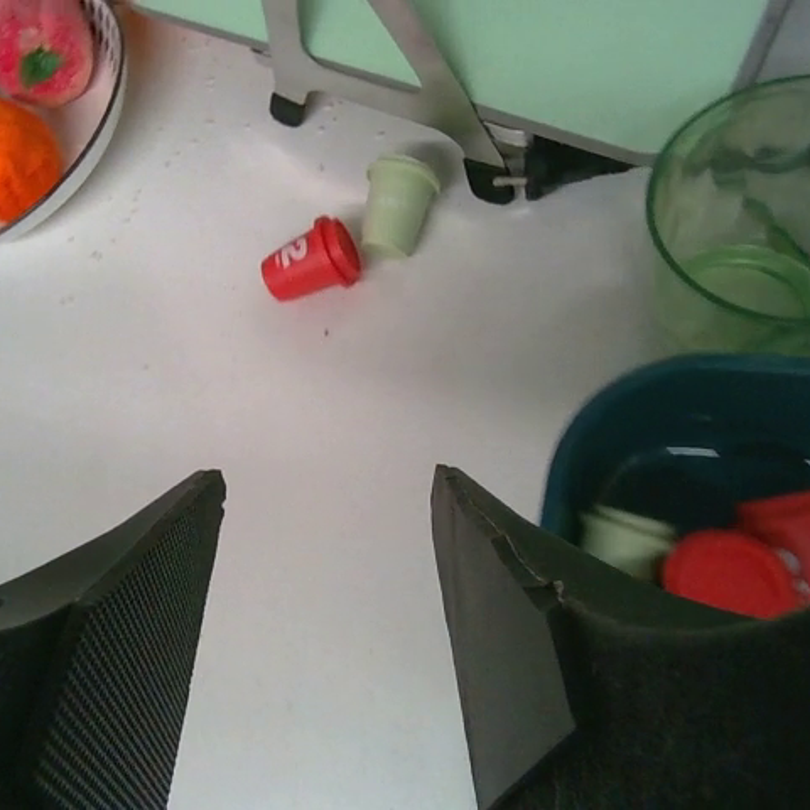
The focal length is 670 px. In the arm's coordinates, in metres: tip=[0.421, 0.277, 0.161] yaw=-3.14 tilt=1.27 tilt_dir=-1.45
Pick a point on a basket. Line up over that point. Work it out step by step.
Basket: pixel (702, 395)
Going straight down, the gripper lands at: (436, 571)
Gap right in the image ≈ 0.103 m
Gap up in the image ≈ 0.048 m
Image right, in the arm's axes = (cos(yaw), sin(yaw)) = (cos(-3.14), sin(-3.14)) = (-1.000, -0.002)
Image up, in the arm's axes = (-sin(yaw), cos(yaw)) = (0.002, -1.000)
Move = gap right * image right + gap up * image up = 0.103 * (-1.000, -0.002) + 0.048 * (0.002, -1.000) = (-0.103, -0.048) m
New position = tip + move = (0.421, 0.277) + (-0.103, -0.048) = (0.318, 0.229) m
Length of the move = sqrt((-0.103)^2 + (-0.048)^2) = 0.114 m
Lined up before the move (within 0.02 m)? 0.114 >= 0.02, so no
